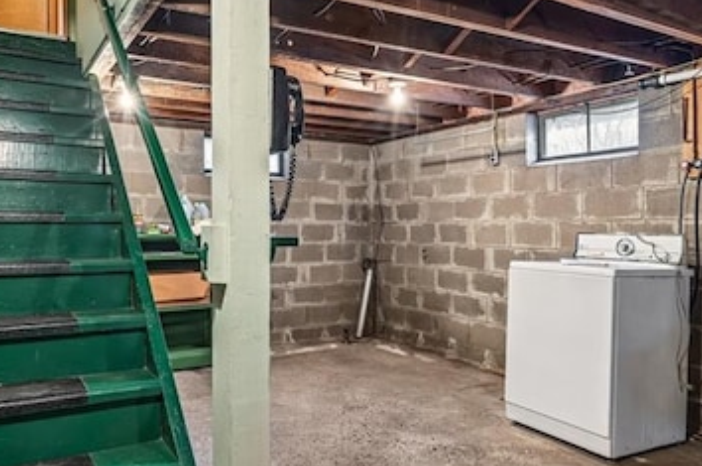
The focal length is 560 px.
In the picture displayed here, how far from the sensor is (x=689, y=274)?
3219 millimetres

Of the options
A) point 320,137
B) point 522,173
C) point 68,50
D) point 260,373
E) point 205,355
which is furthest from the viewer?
point 320,137

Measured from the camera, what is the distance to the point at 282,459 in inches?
111

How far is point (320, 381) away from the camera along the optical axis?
423 centimetres

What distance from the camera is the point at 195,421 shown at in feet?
10.8

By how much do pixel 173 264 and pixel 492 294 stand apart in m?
3.19

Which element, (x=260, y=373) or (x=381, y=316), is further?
(x=381, y=316)

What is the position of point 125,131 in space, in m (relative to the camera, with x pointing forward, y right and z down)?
(4.55, -1.89, -0.85)

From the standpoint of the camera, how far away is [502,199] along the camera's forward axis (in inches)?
180

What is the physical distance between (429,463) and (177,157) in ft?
10.9

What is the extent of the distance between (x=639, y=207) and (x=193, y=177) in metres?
3.48

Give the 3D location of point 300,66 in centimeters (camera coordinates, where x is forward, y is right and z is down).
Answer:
(352, -33, -107)

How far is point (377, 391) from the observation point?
13.2 ft

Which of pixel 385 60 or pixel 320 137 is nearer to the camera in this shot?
pixel 385 60

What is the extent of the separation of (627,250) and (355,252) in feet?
9.31

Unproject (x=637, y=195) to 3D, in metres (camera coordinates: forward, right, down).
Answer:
(3.63, 1.80, -0.24)

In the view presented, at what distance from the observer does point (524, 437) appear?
3211 mm

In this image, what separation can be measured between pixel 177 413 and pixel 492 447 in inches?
78.9

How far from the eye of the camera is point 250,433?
4.96 ft

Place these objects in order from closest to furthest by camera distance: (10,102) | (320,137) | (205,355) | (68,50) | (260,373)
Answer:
(260,373) < (205,355) < (10,102) < (68,50) < (320,137)

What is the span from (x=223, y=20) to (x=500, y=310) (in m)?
3.68

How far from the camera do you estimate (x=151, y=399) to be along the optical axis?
163 cm
